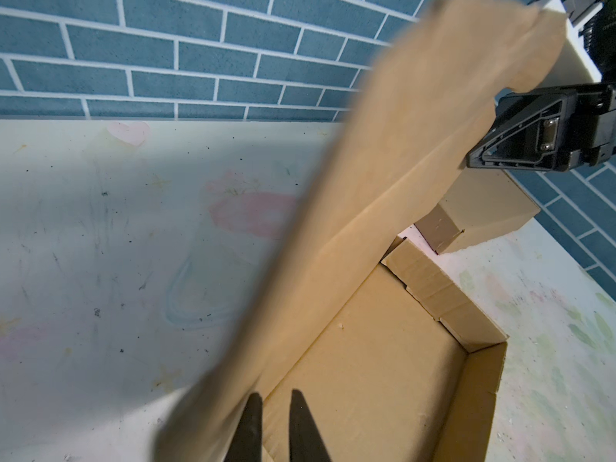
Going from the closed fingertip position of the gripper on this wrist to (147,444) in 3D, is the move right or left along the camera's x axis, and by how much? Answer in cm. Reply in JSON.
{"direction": "left", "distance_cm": 11.1}

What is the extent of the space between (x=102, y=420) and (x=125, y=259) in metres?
0.136

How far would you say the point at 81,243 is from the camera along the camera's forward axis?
235 millimetres

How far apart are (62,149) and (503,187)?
735 millimetres

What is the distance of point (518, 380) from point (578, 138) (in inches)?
11.09

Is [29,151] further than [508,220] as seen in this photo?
No

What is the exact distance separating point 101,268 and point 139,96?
10.55 inches

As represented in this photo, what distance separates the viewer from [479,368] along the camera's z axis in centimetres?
32.7

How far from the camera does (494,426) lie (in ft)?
1.045

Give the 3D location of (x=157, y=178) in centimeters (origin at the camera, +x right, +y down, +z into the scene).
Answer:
(-19.6, -6.3, 31.7)

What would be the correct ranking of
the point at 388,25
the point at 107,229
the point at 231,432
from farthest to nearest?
1. the point at 388,25
2. the point at 107,229
3. the point at 231,432

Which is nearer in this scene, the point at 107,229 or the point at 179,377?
the point at 179,377

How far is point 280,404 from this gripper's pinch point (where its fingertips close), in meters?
0.168

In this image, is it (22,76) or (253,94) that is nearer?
(22,76)

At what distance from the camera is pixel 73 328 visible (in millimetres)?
194

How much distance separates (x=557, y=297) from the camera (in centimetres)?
53.4

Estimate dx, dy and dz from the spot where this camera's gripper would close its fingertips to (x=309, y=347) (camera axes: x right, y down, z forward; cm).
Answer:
(1.4, 5.8, 18.2)

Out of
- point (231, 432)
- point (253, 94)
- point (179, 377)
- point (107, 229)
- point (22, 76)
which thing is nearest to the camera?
point (231, 432)

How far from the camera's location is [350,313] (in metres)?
0.317

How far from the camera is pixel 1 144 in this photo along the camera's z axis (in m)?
0.257

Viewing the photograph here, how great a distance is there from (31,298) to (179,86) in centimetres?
33.2

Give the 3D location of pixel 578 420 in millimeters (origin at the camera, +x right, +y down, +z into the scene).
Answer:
(357, 237, 380)

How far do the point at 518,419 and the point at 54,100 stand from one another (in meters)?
0.705

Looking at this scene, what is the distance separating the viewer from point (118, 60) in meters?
0.328

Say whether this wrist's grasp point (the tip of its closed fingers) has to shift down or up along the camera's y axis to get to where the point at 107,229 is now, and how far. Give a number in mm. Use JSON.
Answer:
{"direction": "up", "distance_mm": 60}

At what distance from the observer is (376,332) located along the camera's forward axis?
0.319 m

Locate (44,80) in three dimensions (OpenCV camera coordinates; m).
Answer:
(-0.333, -0.179, 0.300)
